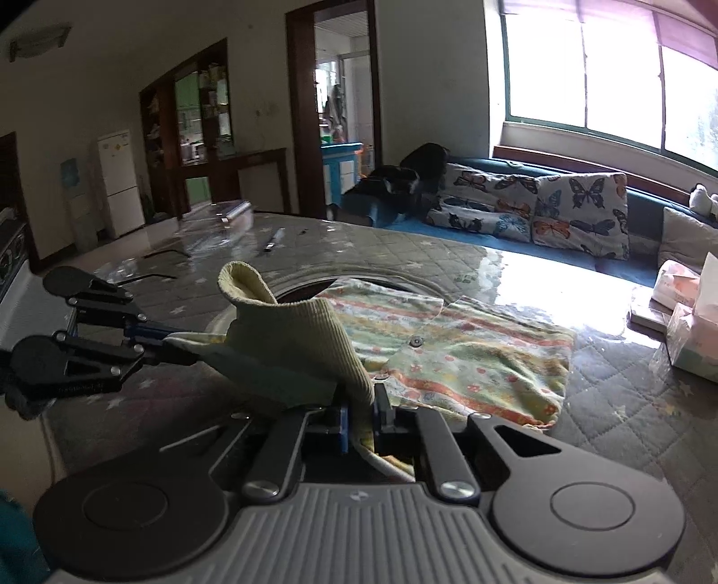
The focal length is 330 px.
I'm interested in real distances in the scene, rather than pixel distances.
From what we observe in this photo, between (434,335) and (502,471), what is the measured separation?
0.981 feet

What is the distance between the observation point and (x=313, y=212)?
2.930m

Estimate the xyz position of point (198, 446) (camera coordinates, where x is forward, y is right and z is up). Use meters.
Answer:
(0.072, -0.040, -0.034)

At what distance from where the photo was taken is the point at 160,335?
22.8 centimetres

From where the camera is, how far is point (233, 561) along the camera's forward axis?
3.6 centimetres

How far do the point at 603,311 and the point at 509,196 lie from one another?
1503mm

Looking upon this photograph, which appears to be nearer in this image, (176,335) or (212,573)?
(212,573)

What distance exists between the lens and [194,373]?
324 mm

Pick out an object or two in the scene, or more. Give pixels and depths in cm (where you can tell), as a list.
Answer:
- pen [273, 240]: 65.8 cm
- clear plastic box [234, 210]
- quilted grey table cover [628, 404]: 24.2 cm

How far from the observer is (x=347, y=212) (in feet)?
5.224

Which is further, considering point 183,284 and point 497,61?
point 497,61

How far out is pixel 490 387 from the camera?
279 millimetres

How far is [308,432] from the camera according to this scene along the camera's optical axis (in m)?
0.088

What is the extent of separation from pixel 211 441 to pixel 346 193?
65.98 inches

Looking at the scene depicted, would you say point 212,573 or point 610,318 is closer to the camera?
point 212,573

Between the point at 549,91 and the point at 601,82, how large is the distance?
47.4 cm

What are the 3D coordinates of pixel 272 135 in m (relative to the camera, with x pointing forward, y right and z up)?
(2.616, -0.777, 1.577)

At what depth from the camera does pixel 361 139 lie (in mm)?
4091
